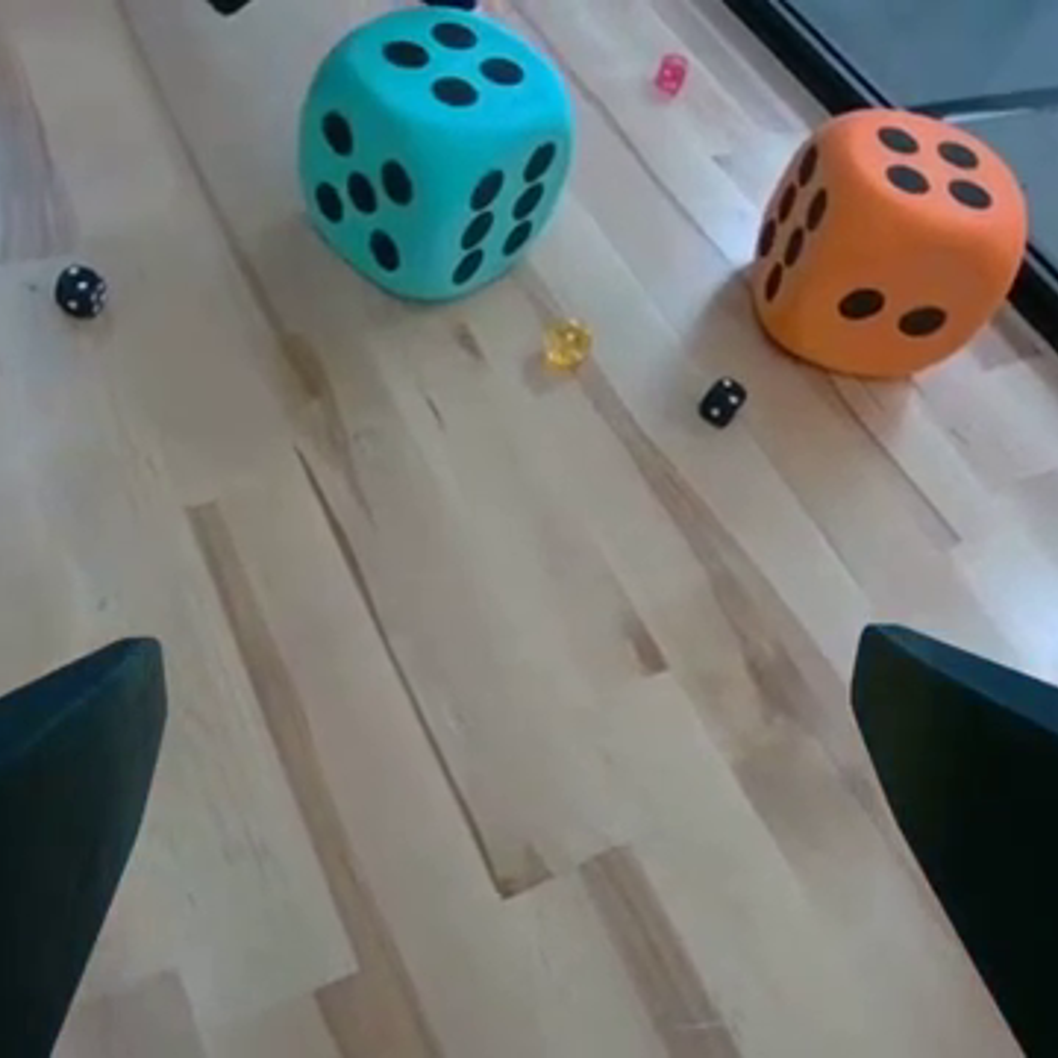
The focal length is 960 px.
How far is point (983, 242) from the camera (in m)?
0.36
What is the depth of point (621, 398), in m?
0.39
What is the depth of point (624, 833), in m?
0.29
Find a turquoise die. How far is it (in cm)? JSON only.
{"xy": [436, 107], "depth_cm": 32.6}
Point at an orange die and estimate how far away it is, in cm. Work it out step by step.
Position in the image: (894, 233)
Endpoints: (839, 373), (939, 122)
Size in pixels = sqrt((939 - 839)**2 + (373 - 122)**2) = 270 px
Real size ~ 10.6 cm
Depth = focal length * real size / size in pixels = 960 * 10.6 / 270 = 37.7 cm
